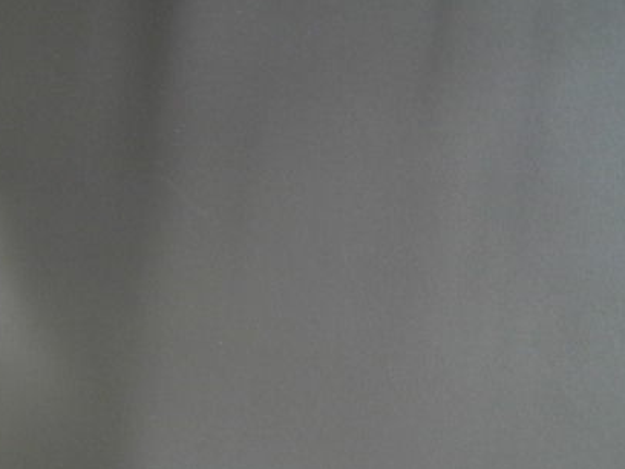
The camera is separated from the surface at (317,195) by 0.281 m.
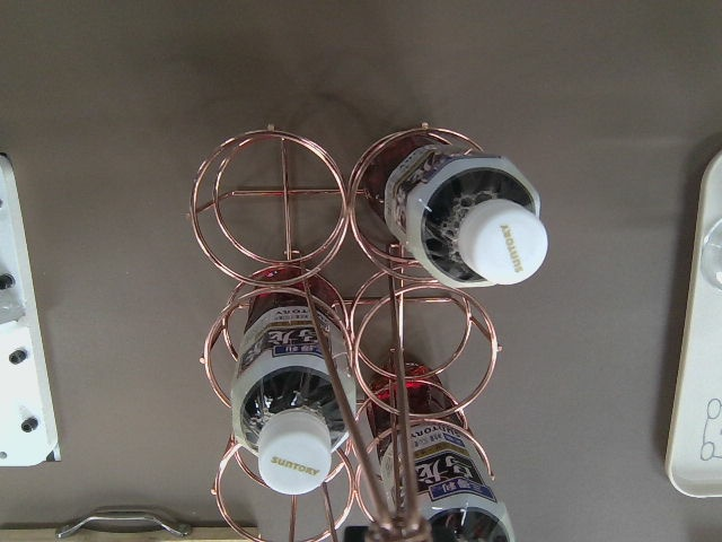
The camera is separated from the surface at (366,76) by 0.382 m.
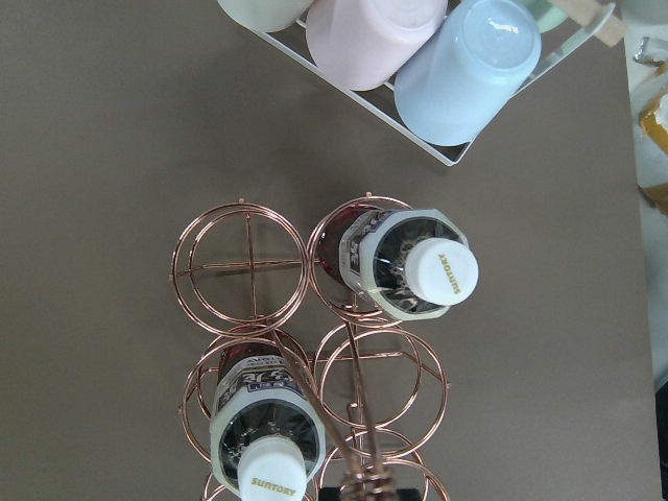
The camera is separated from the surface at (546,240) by 0.446 m.
